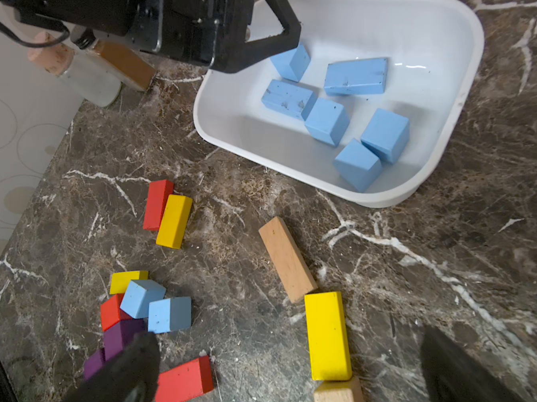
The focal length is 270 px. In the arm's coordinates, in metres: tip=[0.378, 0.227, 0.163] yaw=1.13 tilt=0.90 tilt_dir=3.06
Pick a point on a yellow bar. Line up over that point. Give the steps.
Yellow bar: pixel (326, 335)
Going straight down, the gripper lands at: (362, 319)
Offset right in the image ≈ -0.027 m
Offset up in the image ≈ -0.011 m
Image right, in the arm's axes = (cos(yaw), sin(yaw)) = (cos(1.13), sin(1.13)) = (0.427, 0.904)
Image up, in the arm's axes = (-sin(yaw), cos(yaw)) = (-0.904, 0.427)
Move = offset right × image right + offset up × image up = -0.027 × (0.427, 0.904) + (-0.011) × (-0.904, 0.427) = (-0.002, -0.029) m
Goal = tip + move = (0.378, 0.227) + (-0.002, -0.029) = (0.376, 0.198) m
Length of the move = √((-0.002)² + (-0.029)²) = 0.029 m
Already lined up (within 0.02 m)? 0.029 ≥ 0.02, so no
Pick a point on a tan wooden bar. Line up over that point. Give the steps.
Tan wooden bar: pixel (286, 259)
Going straight down, the gripper lands at: (362, 319)
Offset right in the image ≈ -0.062 m
Offset up in the image ≈ 0.047 m
Image right, in the arm's axes = (cos(yaw), sin(yaw)) = (cos(1.13), sin(1.13)) = (0.427, 0.904)
Image up, in the arm's axes = (-sin(yaw), cos(yaw)) = (-0.904, 0.427)
Move = offset right × image right + offset up × image up = -0.062 × (0.427, 0.904) + 0.047 × (-0.904, 0.427) = (-0.069, -0.036) m
Goal = tip + move = (0.378, 0.227) + (-0.069, -0.036) = (0.309, 0.191) m
Length of the move = √((-0.069)² + (-0.036)²) = 0.078 m
Already lined up (within 0.02 m)? 0.078 ≥ 0.02, so no
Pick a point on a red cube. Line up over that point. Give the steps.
Red cube: pixel (109, 310)
Going straight down, the gripper lands at: (362, 319)
Offset right in the image ≈ -0.278 m
Offset up in the image ≈ 0.001 m
Image right, in the arm's axes = (cos(yaw), sin(yaw)) = (cos(1.13), sin(1.13)) = (0.427, 0.904)
Image up, in the arm's axes = (-sin(yaw), cos(yaw)) = (-0.904, 0.427)
Move = offset right × image right + offset up × image up = -0.278 × (0.427, 0.904) + 0.001 × (-0.904, 0.427) = (-0.120, -0.251) m
Goal = tip + move = (0.378, 0.227) + (-0.120, -0.251) = (0.258, -0.024) m
Length of the move = √((-0.120)² + (-0.251)²) = 0.278 m
Already lined up (within 0.02 m)? 0.278 ≥ 0.02, so no
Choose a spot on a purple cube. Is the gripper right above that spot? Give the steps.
Purple cube: pixel (121, 335)
Going straight down, the gripper lands at: (362, 319)
Offset right in the image ≈ -0.253 m
Offset up in the image ≈ -0.022 m
Image right, in the arm's axes = (cos(yaw), sin(yaw)) = (cos(1.13), sin(1.13)) = (0.427, 0.904)
Image up, in the arm's axes = (-sin(yaw), cos(yaw)) = (-0.904, 0.427)
Move = offset right × image right + offset up × image up = -0.253 × (0.427, 0.904) + (-0.022) × (-0.904, 0.427) = (-0.088, -0.238) m
Goal = tip + move = (0.378, 0.227) + (-0.088, -0.238) = (0.290, -0.011) m
Length of the move = √((-0.088)² + (-0.238)²) = 0.254 m
Lined up (within 0.02 m)? 0.254 ≥ 0.02, so no
